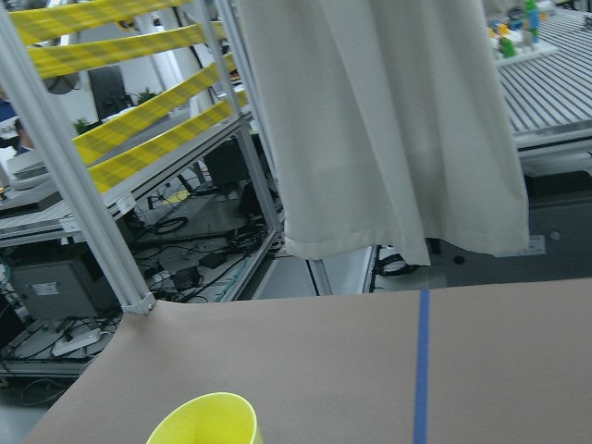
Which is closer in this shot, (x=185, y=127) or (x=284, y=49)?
(x=284, y=49)

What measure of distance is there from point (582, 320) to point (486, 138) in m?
0.58

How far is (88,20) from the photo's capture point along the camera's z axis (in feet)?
4.80

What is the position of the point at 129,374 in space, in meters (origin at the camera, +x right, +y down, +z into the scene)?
(-0.195, 0.176, 0.502)

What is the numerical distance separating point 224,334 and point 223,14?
77.3cm

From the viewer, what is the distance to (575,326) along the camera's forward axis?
1.235 feet

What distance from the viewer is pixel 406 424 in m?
0.34

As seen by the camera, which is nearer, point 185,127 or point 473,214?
point 473,214

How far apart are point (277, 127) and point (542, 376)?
2.700 ft

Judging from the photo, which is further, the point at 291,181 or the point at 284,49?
the point at 291,181

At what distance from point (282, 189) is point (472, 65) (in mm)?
520

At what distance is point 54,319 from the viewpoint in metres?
2.33

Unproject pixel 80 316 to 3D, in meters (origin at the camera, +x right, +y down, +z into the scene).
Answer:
(-1.036, 0.446, 2.056)

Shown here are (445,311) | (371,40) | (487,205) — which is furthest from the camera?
(487,205)

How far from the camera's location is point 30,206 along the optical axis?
1.65 meters

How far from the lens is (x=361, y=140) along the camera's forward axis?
1046mm

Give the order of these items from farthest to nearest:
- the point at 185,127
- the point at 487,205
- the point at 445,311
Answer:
1. the point at 185,127
2. the point at 487,205
3. the point at 445,311

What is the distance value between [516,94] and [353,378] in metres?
1.07

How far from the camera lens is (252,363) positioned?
461 millimetres

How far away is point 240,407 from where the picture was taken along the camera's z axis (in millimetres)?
294

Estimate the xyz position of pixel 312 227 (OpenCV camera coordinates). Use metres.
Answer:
(0.043, 0.009, 1.140)

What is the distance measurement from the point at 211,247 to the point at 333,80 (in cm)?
182.0

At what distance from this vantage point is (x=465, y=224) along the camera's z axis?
983 millimetres
